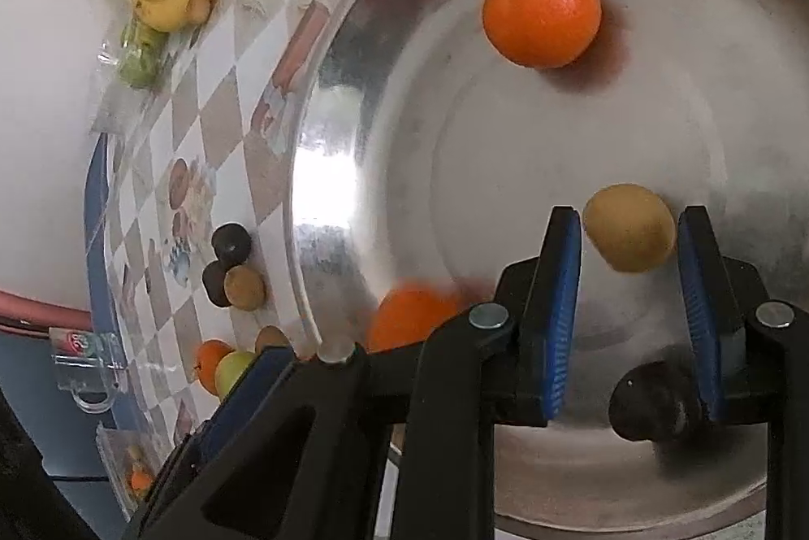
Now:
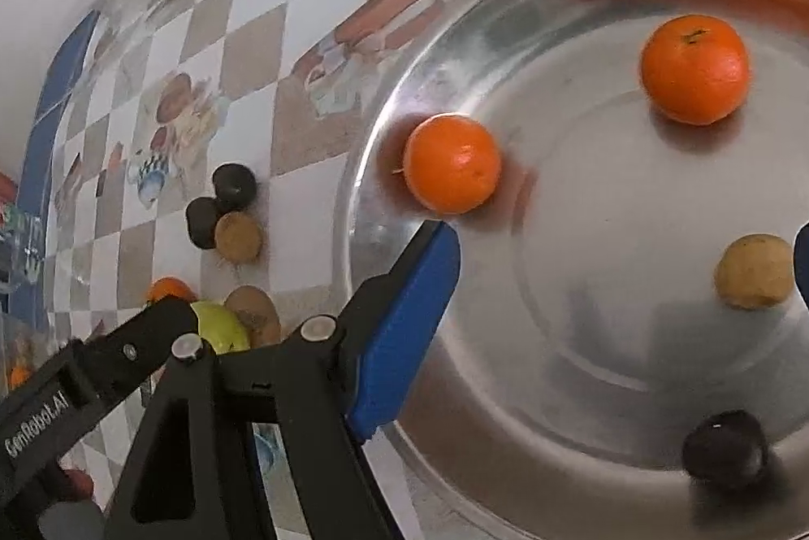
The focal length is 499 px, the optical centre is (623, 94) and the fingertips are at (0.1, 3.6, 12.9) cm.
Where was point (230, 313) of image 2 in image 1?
[252, 357]
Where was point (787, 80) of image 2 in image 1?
out of view
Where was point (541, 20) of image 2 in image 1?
[410, 9]
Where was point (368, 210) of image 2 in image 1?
[307, 237]
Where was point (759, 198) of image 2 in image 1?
[645, 120]
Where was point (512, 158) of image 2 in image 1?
[419, 149]
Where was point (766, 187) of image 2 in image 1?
[650, 108]
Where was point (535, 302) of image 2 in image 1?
[462, 280]
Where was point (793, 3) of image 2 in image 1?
out of view
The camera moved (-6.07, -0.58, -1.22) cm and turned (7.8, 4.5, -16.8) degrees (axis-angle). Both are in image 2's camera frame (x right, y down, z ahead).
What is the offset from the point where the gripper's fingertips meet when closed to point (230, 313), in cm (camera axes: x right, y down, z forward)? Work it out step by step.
In image 1: (252, 357)
Lens distortion: too large to triangulate
Depth by eye ≈ 16.3 cm
Right of the camera ≈ -18.5 cm
Down from the camera ≈ 10.3 cm
Offset = (right, down, depth) - fingertips = (-18.5, 10.3, 16.3) - (0.1, 3.6, 12.9) = (-18.6, 6.7, 3.4) cm
Between the fingers? no
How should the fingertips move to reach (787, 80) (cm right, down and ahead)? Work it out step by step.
In image 1: out of view, so can't triangulate
Depth by eye ≈ 18.8 cm
Right of the camera ≈ 6.4 cm
Down from the camera ≈ -0.5 cm
Offset = (right, down, depth) - fingertips = (6.4, -0.5, 18.8) - (0.1, 3.6, 12.9) = (6.3, -4.1, 5.9) cm
Between the fingers? no
